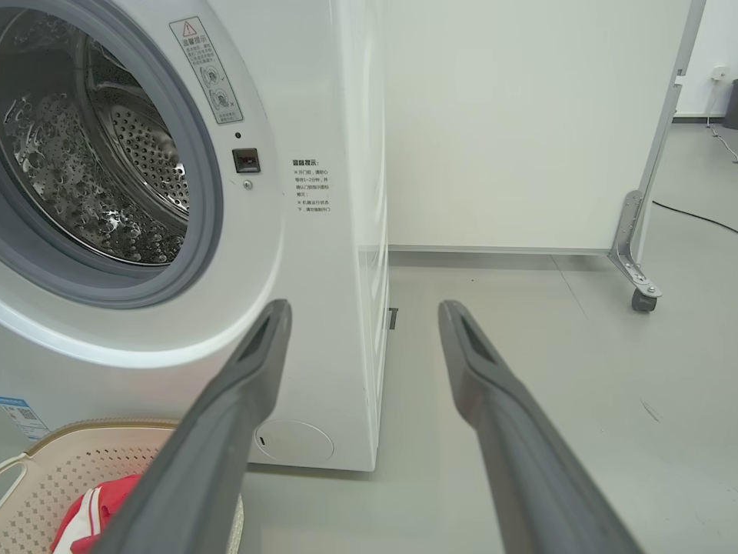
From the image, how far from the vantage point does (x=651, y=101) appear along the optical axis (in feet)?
2.50

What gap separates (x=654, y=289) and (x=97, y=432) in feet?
3.42

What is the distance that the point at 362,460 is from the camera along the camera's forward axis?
1.656 ft

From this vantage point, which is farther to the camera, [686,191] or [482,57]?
[686,191]

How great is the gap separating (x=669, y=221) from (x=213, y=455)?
1609 millimetres

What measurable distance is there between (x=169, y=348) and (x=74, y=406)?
0.20 m

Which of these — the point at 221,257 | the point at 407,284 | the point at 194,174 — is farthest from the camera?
the point at 407,284

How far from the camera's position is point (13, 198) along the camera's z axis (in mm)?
413

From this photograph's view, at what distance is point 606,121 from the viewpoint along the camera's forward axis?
0.79 m

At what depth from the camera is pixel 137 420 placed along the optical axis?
46.2 centimetres

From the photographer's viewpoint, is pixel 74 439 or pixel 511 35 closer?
pixel 74 439

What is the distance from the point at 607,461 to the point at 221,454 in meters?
0.67

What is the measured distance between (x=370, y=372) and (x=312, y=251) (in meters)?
0.18

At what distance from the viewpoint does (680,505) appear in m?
0.50

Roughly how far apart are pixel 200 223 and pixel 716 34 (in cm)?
341.6

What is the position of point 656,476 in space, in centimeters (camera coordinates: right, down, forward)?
(40.5, 28.1, 53.8)

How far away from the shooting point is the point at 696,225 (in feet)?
4.11

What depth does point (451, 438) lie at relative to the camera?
597 mm

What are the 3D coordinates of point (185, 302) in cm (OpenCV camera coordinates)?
(-20.0, 2.8, 40.2)

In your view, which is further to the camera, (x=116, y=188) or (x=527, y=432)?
(x=116, y=188)

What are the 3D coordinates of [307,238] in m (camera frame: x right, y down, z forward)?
(-0.054, -0.033, 0.328)

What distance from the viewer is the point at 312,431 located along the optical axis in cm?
47.7

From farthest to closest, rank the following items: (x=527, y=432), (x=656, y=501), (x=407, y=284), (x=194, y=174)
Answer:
(x=407, y=284) > (x=656, y=501) > (x=194, y=174) > (x=527, y=432)
